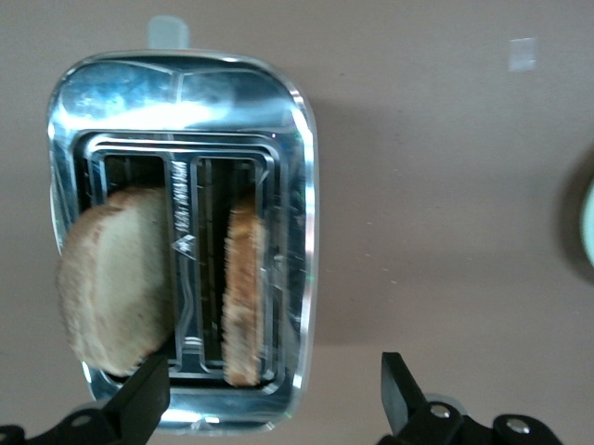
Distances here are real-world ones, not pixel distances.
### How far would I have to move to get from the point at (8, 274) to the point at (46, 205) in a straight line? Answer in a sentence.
Measured point to point, the point at (8, 274) and the point at (46, 205) are 10.2 cm apart.

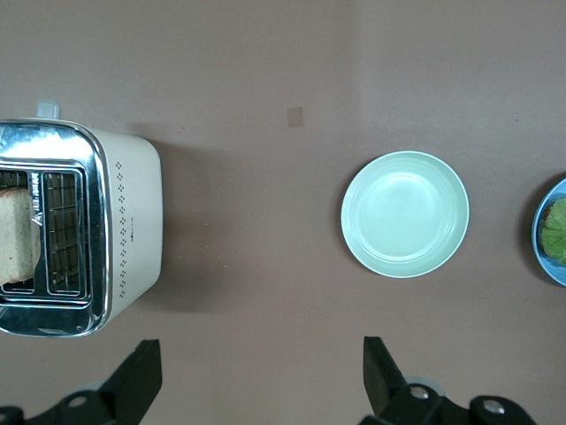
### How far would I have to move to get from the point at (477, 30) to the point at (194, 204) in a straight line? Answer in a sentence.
Measured point to point, the point at (477, 30) and the point at (194, 204) are 51.3 cm apart.

